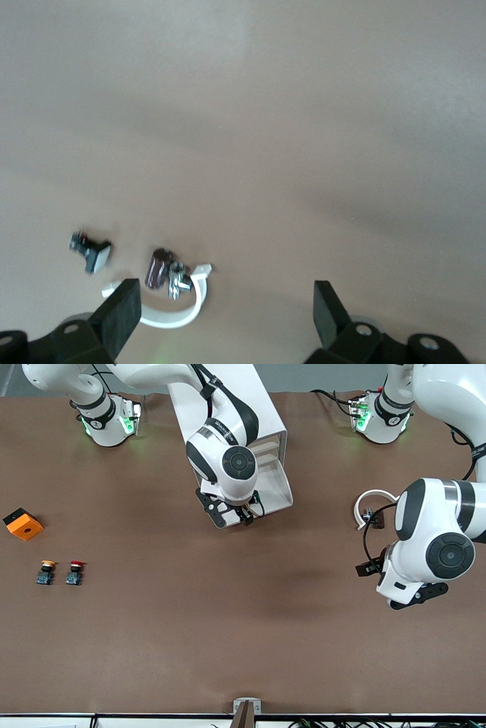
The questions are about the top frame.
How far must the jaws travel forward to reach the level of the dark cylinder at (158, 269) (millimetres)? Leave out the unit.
266
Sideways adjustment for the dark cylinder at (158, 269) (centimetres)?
left: 12.0
